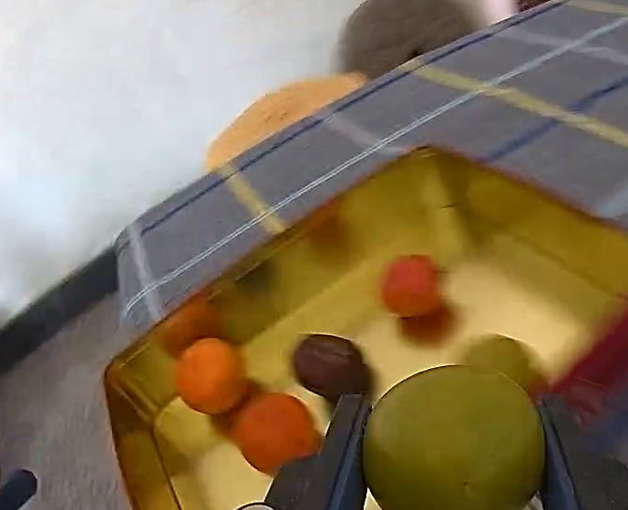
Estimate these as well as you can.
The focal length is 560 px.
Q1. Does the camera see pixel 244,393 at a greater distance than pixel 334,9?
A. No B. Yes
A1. A

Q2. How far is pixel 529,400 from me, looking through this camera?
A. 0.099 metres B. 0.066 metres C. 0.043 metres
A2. A

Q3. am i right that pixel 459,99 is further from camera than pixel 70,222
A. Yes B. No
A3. B

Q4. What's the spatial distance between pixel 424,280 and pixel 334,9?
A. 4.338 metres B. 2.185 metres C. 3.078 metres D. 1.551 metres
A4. D

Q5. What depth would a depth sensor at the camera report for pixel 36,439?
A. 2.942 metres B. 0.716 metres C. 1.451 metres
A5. C

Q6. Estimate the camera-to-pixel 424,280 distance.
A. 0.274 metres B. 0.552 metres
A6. A

